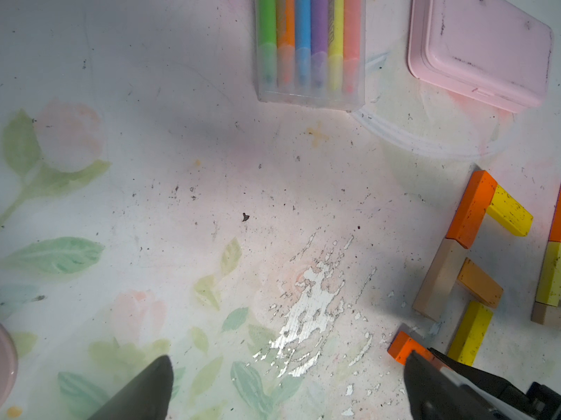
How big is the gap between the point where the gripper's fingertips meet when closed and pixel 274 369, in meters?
0.152

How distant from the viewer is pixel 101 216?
176mm

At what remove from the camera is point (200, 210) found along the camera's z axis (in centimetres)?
19.6

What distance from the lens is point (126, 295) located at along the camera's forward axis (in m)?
0.181

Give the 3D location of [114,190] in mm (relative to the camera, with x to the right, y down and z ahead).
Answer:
(-121, -13, 178)

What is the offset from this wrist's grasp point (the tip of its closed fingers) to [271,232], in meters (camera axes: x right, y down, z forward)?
(-0.011, -0.036, 0.122)

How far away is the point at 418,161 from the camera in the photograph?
263 mm

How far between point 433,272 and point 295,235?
0.176 metres

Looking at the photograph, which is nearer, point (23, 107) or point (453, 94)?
point (23, 107)

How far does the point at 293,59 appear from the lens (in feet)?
0.668

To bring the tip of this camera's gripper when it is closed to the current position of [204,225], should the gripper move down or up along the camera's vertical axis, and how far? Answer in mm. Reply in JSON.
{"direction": "up", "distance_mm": 43}

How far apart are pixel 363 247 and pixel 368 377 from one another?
13.8 cm

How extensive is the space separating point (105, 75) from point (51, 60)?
3.0cm

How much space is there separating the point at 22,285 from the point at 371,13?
35.8 centimetres

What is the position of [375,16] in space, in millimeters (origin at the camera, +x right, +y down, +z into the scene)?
(95, -179, 242)

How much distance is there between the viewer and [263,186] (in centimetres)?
21.1

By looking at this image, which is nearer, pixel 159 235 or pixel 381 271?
pixel 159 235

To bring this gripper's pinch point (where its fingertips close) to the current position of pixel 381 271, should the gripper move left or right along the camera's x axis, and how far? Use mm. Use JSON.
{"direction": "right", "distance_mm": 107}

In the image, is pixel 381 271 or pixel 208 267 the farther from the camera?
pixel 381 271

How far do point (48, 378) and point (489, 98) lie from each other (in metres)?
0.483

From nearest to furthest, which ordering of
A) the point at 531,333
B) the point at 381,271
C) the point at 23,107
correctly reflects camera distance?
the point at 23,107, the point at 381,271, the point at 531,333

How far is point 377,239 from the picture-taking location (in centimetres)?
24.9

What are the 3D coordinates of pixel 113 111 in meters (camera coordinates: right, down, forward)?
(-0.120, -0.066, 0.178)

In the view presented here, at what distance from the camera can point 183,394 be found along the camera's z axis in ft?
0.636

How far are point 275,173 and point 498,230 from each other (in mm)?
321

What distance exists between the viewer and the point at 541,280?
1.113ft

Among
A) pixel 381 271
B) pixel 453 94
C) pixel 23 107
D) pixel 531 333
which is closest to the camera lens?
pixel 23 107
